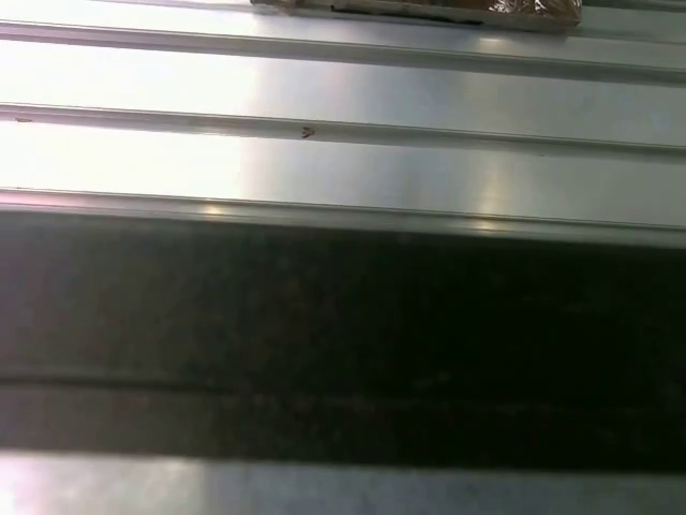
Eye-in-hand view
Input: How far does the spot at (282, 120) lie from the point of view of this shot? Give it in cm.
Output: approximately 20 centimetres
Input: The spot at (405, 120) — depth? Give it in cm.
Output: approximately 21 centimetres
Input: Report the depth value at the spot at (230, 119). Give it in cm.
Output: approximately 20 centimetres
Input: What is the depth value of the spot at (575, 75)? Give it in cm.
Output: approximately 21 centimetres
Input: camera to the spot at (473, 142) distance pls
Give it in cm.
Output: approximately 21 centimetres
